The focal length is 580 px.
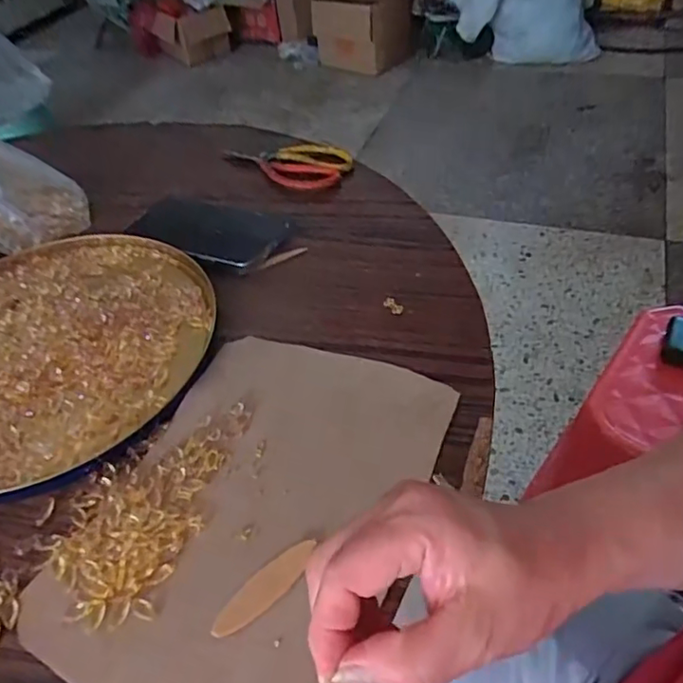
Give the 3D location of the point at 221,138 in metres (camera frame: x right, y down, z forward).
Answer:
(-0.135, -0.229, 0.656)

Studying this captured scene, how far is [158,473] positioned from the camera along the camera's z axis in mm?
385

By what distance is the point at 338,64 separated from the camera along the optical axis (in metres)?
1.769

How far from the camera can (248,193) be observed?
602 millimetres

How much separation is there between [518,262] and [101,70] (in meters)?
1.387

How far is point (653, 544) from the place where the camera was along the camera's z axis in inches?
10.40

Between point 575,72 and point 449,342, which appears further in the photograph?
point 575,72

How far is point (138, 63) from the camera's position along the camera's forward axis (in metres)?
1.822

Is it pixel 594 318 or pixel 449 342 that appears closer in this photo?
pixel 449 342

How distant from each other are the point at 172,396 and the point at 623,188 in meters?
1.606

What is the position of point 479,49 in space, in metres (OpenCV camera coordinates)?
(0.408, -0.862, 1.718)

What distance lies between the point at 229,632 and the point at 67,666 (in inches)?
3.42

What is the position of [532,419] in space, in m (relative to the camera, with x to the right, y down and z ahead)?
(0.404, 0.165, 1.228)

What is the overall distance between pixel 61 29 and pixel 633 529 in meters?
2.016

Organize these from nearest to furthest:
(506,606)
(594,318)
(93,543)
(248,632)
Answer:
(506,606), (248,632), (93,543), (594,318)

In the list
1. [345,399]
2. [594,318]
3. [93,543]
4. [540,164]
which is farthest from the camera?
[540,164]

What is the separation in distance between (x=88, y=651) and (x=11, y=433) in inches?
6.89

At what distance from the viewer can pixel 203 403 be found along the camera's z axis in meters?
0.425

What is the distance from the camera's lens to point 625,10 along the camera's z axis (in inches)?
64.91

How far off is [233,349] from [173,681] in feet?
0.774

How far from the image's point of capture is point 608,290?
1.453 metres

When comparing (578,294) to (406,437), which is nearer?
(406,437)

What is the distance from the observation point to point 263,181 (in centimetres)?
61.7
